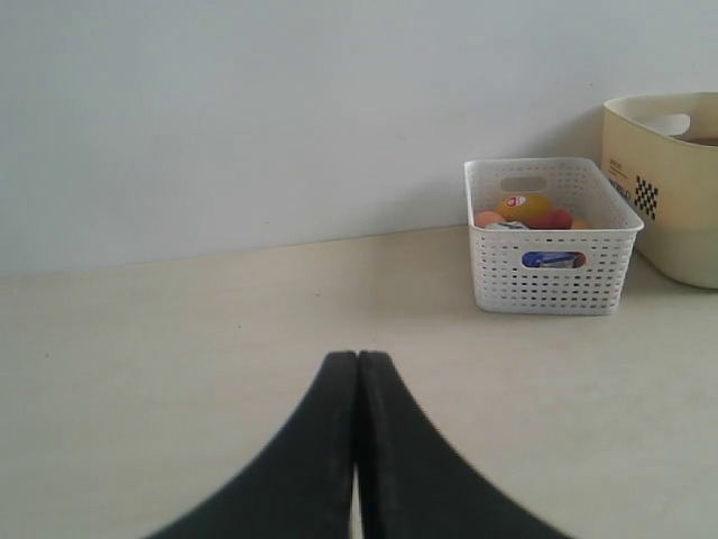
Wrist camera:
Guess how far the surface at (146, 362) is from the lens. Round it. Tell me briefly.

It's about 49 cm away.

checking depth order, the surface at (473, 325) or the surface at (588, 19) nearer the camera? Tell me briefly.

Closer: the surface at (473, 325)

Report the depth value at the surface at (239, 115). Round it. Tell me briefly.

61 cm.

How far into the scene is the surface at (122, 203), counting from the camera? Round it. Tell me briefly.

That's 64 cm.

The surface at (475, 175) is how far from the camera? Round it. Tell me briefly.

It's 67 cm away.

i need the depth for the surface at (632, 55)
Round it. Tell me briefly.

It's 64 cm away.

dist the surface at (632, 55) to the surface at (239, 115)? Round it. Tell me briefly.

Somewhere around 45 cm.

